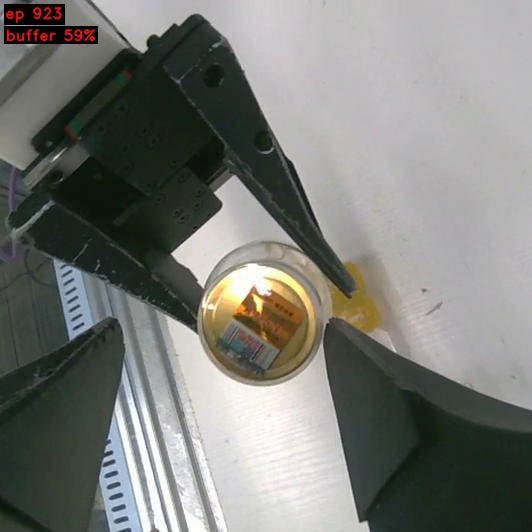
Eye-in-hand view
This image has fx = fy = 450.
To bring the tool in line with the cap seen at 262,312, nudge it right.
